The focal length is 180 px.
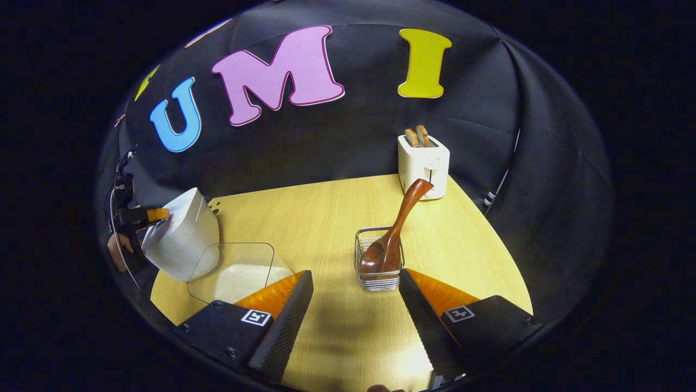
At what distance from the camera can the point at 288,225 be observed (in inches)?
18.65

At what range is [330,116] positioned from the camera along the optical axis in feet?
1.48

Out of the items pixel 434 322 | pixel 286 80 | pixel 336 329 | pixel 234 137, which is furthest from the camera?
pixel 234 137

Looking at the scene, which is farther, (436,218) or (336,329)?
(436,218)

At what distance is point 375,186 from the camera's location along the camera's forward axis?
0.58m

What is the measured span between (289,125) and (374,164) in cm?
32.2

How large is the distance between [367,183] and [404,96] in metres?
0.36

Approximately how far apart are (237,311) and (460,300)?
0.13 m

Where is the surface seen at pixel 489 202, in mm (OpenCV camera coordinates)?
(596, 10, 565)

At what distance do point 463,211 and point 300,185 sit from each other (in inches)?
22.19

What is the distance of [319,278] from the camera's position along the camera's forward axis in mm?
317

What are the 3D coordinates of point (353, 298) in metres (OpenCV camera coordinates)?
(0.007, 0.201, 0.271)

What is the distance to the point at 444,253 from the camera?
0.32 m

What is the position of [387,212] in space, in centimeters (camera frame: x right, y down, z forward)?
(10.5, 3.5, 46.4)

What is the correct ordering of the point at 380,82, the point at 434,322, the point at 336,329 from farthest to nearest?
the point at 380,82, the point at 336,329, the point at 434,322

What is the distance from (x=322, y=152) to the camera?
547mm

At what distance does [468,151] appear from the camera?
50.2 cm

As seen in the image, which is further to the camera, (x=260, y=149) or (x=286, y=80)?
(x=260, y=149)

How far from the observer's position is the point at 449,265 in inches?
11.46

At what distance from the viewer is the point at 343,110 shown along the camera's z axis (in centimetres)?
44.0

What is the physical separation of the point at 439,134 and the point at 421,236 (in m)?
0.41

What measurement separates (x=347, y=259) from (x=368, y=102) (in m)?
0.47

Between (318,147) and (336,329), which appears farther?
(318,147)
